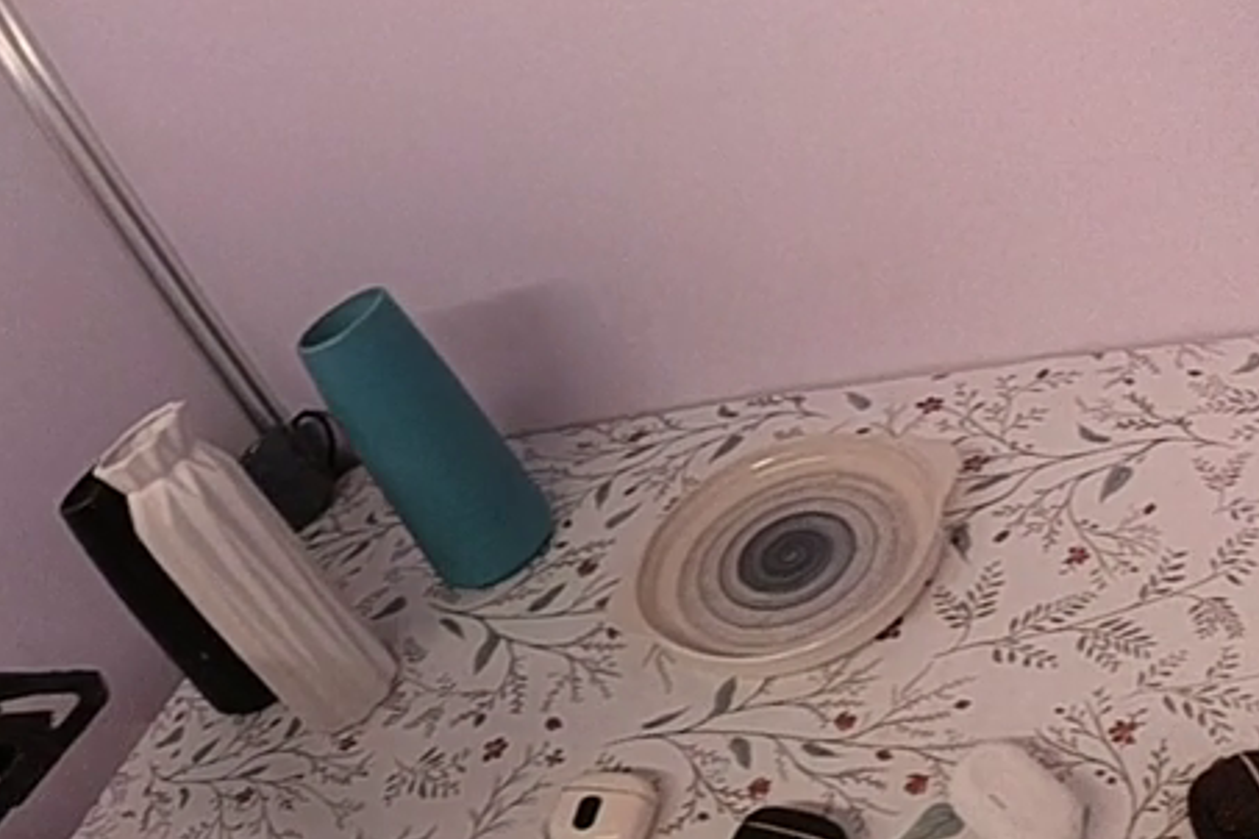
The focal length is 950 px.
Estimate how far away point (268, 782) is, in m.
0.623
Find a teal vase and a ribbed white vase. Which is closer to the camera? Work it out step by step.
Teal vase: pixel (440, 459), depth ≈ 61.8 cm
Ribbed white vase: pixel (223, 543), depth ≈ 54.3 cm
Comparison: 54.3 < 61.8
Closer to the camera: ribbed white vase
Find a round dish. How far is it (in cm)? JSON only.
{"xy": [804, 548], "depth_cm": 53.7}
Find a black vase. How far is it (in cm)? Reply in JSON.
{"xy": [93, 512], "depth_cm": 59.7}
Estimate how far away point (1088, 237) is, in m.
0.508
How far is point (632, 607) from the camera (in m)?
0.555
